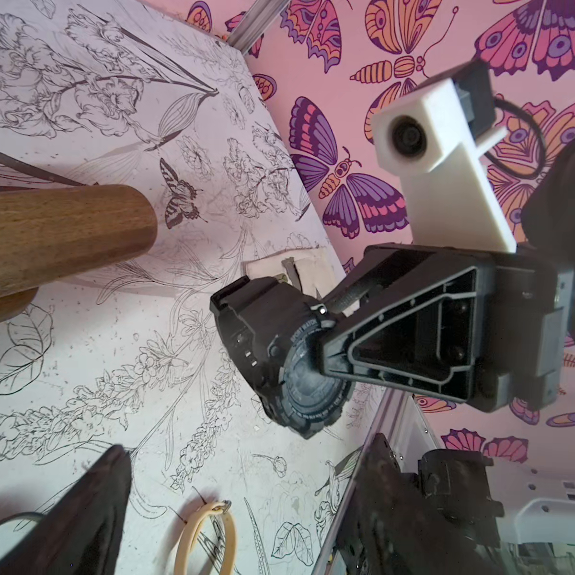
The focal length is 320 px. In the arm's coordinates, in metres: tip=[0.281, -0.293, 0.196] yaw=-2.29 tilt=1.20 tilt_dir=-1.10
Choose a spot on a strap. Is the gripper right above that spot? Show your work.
Strap: at (218, 508)
Going straight down, the gripper lands at: (46, 488)
Offset right in the image ≈ 0.132 m
Offset up in the image ≈ -0.011 m
Image right, in the arm's axes = (cos(yaw), sin(yaw)) = (cos(-2.29), sin(-2.29)) = (-0.659, -0.752)
Image up, in the arm's axes = (-sin(yaw), cos(yaw)) = (0.752, -0.659)
Move = offset right × image right + offset up × image up = 0.132 × (-0.659, -0.752) + (-0.011) × (0.752, -0.659) = (-0.095, -0.092) m
Target = tip + move = (0.281, -0.293) + (-0.095, -0.092) = (0.186, -0.385) m
Distance to move = √((-0.095)² + (-0.092)²) = 0.132 m
Lined up (within 0.02 m)? 0.132 ≥ 0.02, so no
